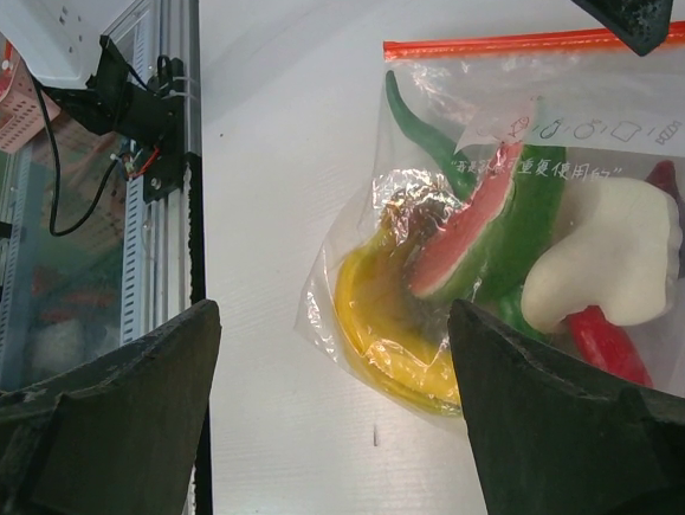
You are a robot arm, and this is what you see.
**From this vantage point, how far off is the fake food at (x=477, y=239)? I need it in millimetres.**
roughly 245 millimetres

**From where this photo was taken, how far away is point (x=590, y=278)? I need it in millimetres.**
roughly 227 millimetres

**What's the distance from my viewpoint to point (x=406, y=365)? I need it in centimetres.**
roughly 25.5 centimetres

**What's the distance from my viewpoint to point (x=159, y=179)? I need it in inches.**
roughly 22.2 inches

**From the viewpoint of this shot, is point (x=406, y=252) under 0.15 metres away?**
no

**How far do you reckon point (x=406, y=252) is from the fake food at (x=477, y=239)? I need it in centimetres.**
roughly 7.0 centimetres

